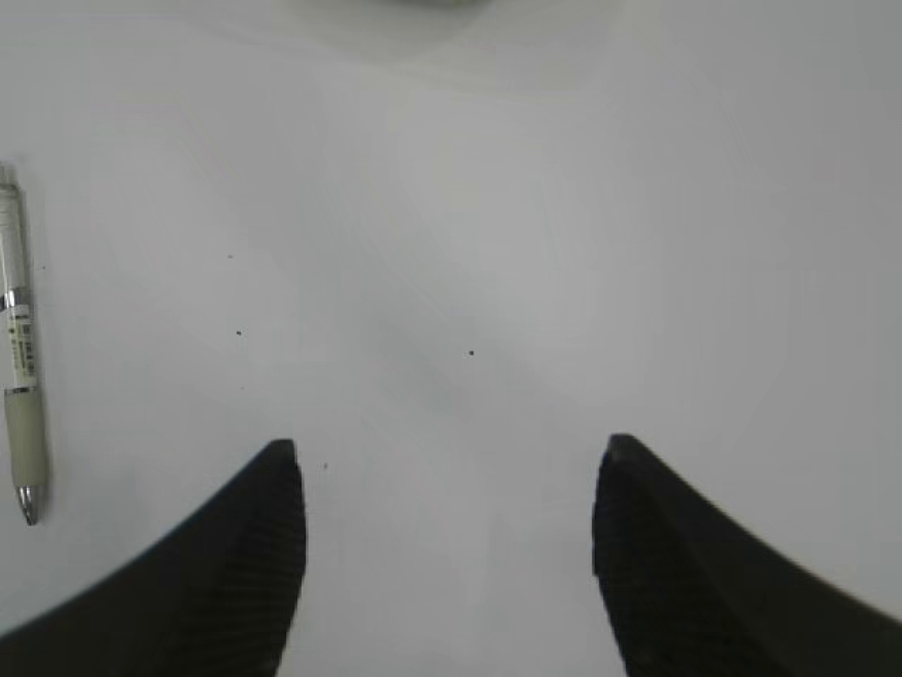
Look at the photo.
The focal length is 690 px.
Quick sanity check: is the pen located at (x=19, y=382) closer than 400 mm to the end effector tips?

yes

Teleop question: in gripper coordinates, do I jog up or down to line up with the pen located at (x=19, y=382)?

down

